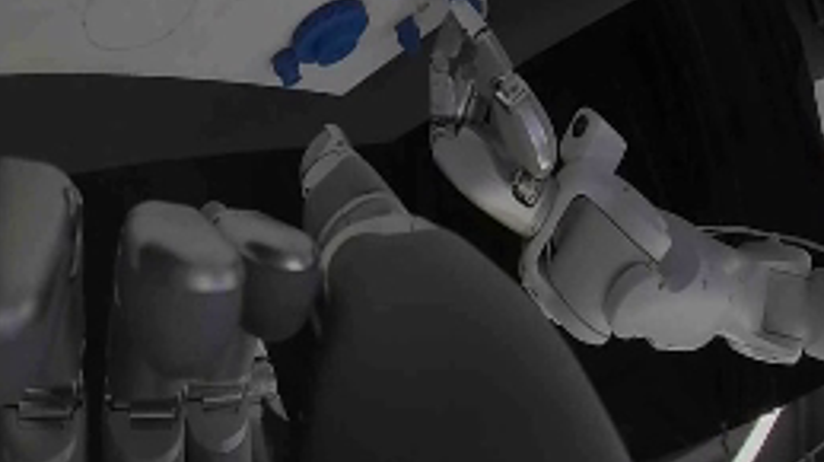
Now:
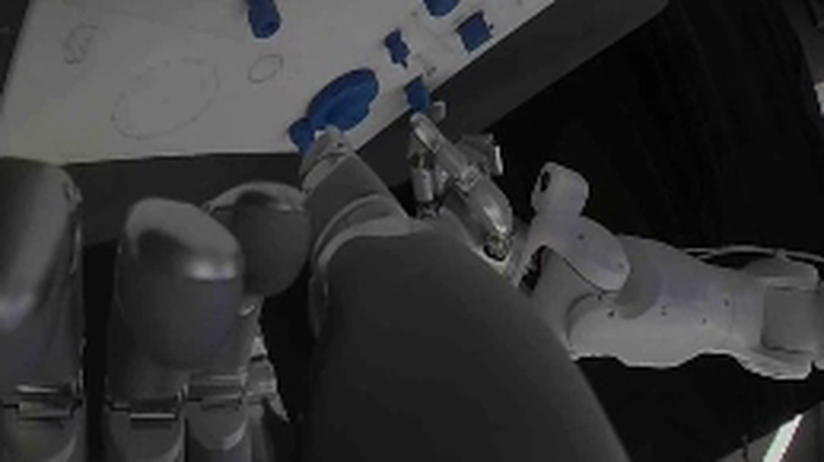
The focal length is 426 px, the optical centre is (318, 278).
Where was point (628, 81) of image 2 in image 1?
[624, 59]
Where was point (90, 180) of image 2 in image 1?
[61, 96]
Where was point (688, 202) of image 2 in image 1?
[679, 185]
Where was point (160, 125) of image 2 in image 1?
[135, 38]
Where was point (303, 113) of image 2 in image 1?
[288, 41]
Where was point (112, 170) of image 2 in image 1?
[83, 83]
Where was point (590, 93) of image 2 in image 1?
[585, 68]
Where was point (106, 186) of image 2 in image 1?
[78, 105]
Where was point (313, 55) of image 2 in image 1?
out of view
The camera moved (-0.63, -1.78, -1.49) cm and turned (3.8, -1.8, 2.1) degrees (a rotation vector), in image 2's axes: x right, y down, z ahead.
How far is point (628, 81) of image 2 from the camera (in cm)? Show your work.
Same point in image 1: (624, 59)
Lens distortion: too large to triangulate
Depth by eye ≈ 125.8 cm
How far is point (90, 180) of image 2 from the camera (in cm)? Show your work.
Same point in image 1: (61, 96)
Lens distortion: too large to triangulate
Depth by eye ≈ 25.3 cm
